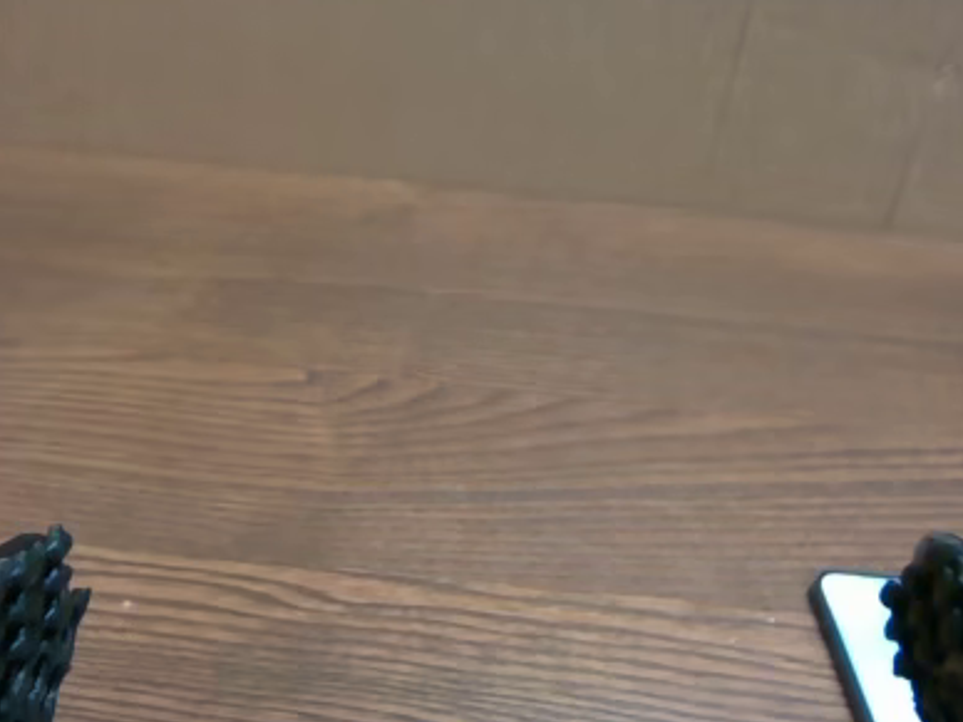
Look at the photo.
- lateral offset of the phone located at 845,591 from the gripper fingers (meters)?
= right 0.148
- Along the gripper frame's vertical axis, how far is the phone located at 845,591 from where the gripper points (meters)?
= down 0.164
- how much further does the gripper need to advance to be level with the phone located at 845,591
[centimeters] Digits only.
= 15.4
